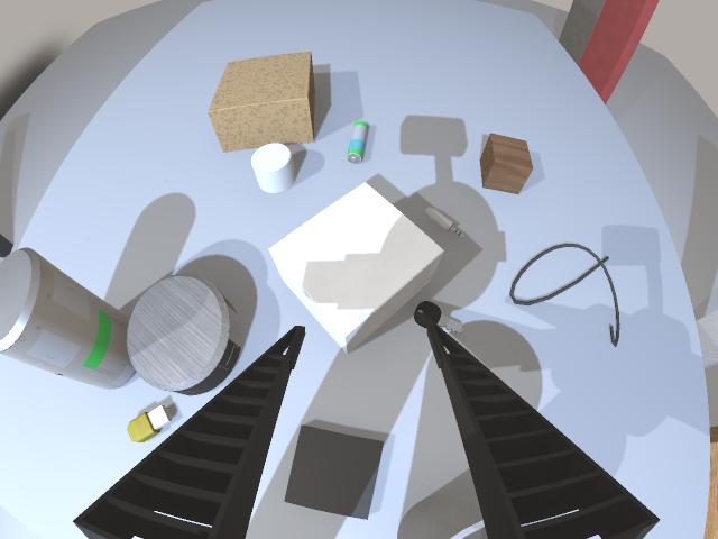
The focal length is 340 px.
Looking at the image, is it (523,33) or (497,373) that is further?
(523,33)

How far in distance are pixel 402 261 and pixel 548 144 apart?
272mm

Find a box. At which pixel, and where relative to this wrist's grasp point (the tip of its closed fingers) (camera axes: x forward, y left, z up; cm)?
[356,264], offset (5.1, 0.5, 3.1)

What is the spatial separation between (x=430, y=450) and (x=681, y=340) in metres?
0.29

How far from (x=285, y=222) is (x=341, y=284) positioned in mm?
106

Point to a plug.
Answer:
[442, 221]

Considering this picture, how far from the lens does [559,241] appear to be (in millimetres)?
274

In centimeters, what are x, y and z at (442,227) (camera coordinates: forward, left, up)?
(27.5, -7.0, 3.5)

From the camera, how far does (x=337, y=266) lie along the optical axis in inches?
8.12

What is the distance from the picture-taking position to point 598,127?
36.2 centimetres

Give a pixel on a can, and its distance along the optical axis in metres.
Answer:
[184,336], 0.199 metres

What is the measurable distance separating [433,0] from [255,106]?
0.56m

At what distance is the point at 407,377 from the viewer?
8.80 inches

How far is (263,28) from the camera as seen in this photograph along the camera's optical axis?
46.7 centimetres

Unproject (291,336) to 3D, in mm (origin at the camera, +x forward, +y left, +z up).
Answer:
(149, 31, -30)

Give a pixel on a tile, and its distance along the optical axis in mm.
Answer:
[333,472], 186 mm

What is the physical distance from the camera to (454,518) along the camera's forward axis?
111mm

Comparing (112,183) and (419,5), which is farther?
(419,5)

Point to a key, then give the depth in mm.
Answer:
[434, 317], 239 mm

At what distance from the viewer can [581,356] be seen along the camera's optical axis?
0.743ft

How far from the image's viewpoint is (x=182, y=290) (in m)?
0.21

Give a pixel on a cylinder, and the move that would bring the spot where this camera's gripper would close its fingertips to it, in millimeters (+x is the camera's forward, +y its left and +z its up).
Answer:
[274,167], offset (112, 74, 113)
